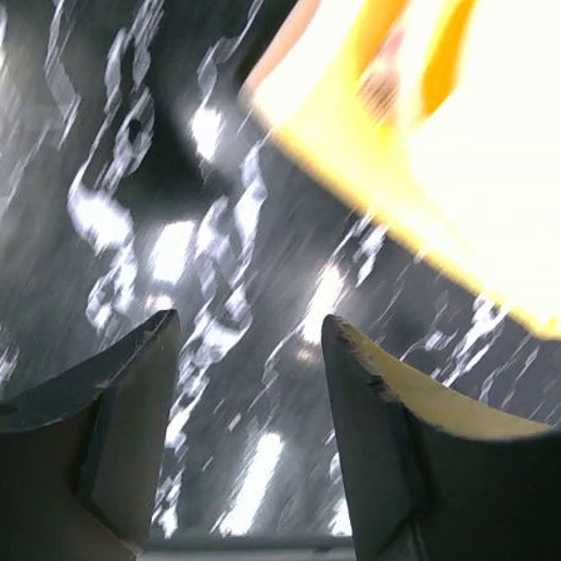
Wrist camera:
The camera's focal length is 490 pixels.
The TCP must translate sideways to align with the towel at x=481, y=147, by 0.10 m right.
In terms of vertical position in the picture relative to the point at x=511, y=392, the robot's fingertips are further up.
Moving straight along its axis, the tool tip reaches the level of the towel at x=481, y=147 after 0.10 m.
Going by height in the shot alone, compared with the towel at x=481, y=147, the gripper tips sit lower.
